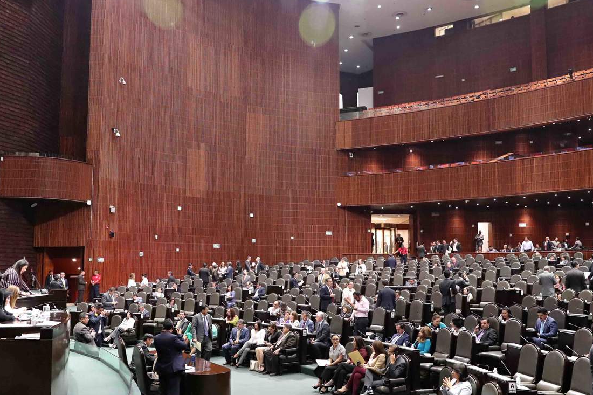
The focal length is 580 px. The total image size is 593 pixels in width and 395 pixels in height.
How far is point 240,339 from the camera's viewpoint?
38.8ft

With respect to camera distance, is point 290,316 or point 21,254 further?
point 21,254

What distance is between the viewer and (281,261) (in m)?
24.0

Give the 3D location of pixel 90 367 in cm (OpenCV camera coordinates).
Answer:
(-270, 223, 743)

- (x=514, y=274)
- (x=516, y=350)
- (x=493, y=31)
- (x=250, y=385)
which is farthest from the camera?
(x=493, y=31)

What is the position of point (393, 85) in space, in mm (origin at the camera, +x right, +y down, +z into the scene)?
(4737, -5466, 28584)

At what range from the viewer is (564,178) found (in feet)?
66.1

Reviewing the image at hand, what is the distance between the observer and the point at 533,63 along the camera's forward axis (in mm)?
24720

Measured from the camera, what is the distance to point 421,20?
89.4 ft

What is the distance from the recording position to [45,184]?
17.1m

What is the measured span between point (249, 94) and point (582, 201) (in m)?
13.8

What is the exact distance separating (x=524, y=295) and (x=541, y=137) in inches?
511

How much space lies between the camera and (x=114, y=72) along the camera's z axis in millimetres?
19356

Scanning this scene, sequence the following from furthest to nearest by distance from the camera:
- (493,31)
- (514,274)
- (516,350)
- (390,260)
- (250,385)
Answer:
(493,31) → (390,260) → (514,274) → (250,385) → (516,350)

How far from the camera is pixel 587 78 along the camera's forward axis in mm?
20075

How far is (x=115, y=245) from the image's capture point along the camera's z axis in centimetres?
1911

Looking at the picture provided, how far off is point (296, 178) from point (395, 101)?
7.21m

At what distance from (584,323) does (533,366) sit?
274 centimetres

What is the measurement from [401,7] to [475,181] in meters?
8.76

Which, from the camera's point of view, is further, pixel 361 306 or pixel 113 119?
pixel 113 119

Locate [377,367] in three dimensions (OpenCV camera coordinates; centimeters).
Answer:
(115, 242, 816)

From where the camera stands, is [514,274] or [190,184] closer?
[514,274]

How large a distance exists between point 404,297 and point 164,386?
20.2 ft
